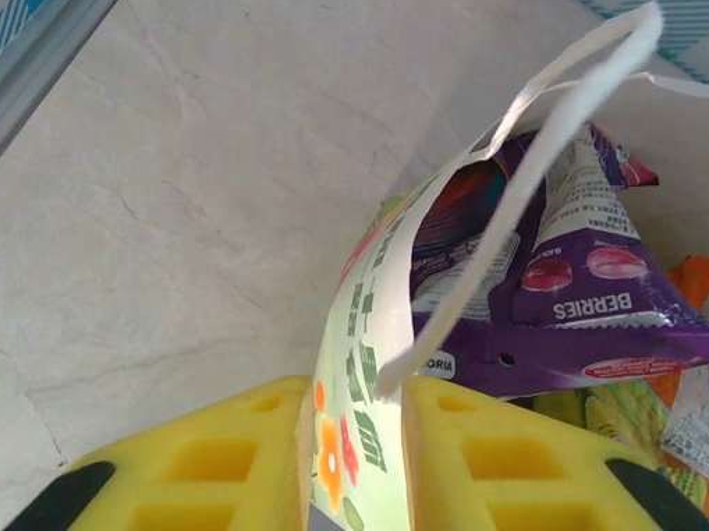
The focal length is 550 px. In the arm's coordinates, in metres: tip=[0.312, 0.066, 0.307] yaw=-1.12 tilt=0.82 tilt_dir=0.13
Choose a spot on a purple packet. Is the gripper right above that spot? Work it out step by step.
Purple packet: pixel (585, 294)
Where the gripper would land: (214, 385)
Offset right in the picture: about 0.096 m
Offset up in the picture: about 0.029 m
Picture right, in the arm's axes = (cos(yaw), sin(yaw)) = (cos(-1.12), sin(-1.12)) = (0.436, -0.900)
Picture up, in the arm's axes = (-sin(yaw), cos(yaw)) = (0.900, 0.436)
Move = offset right * picture right + offset up * picture up = 0.096 * (0.436, -0.900) + 0.029 * (0.900, 0.436) = (0.068, -0.074) m
New position = tip + move = (0.312, 0.066) + (0.068, -0.074) = (0.380, -0.008) m
Length of the move = sqrt(0.068^2 + (-0.074)^2) = 0.100 m
Lined up (within 0.02 m)? 0.100 >= 0.02, so no
